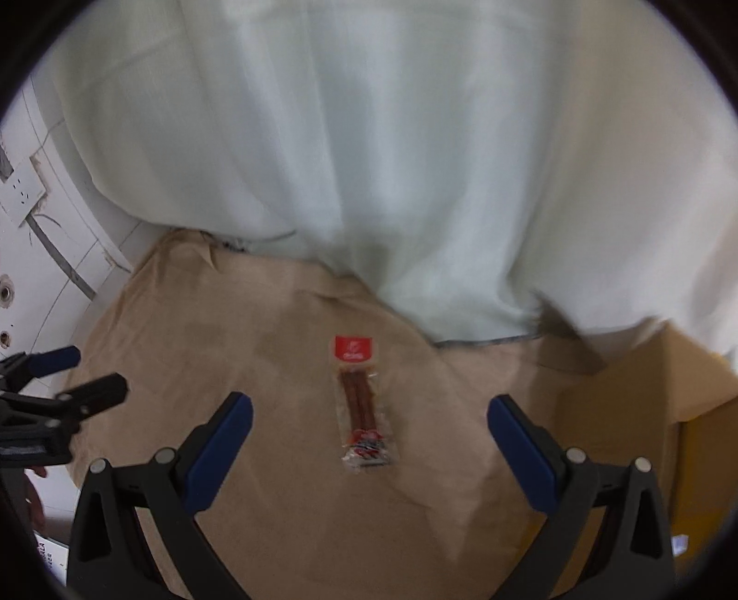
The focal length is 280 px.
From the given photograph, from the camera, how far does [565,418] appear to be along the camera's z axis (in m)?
0.219

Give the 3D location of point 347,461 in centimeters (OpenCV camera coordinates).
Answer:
(-1.9, 14.5, 24.2)

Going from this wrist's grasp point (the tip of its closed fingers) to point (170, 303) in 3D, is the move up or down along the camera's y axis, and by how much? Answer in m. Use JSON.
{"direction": "up", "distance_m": 0.043}

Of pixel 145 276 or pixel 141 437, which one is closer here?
pixel 141 437

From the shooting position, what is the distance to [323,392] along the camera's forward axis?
0.275 meters

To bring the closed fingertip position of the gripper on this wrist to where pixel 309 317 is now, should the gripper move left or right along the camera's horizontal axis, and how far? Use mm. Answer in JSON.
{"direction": "left", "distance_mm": 65}

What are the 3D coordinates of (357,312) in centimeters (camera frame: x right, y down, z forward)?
(-1.1, 0.4, 30.4)

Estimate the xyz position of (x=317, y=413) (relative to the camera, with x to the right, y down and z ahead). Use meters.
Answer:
(-0.050, 0.103, 0.264)

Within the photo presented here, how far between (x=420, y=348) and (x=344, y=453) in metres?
0.134

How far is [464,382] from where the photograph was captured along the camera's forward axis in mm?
278

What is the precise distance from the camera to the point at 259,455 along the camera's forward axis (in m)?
0.237

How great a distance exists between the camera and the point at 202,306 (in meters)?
0.312

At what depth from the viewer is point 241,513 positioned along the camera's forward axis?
0.203 meters

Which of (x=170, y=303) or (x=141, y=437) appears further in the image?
(x=170, y=303)

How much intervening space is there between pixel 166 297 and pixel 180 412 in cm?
15.9

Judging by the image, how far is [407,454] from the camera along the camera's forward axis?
249 mm

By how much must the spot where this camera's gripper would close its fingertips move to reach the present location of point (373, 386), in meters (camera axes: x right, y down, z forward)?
(0.004, 0.040, 0.146)

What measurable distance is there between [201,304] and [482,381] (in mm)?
338

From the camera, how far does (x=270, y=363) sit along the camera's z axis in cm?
28.8

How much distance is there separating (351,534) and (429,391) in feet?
0.544

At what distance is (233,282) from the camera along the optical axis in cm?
32.5

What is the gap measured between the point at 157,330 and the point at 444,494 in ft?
1.260

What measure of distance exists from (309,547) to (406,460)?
0.433 feet

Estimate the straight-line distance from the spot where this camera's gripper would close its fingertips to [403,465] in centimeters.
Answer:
16.5
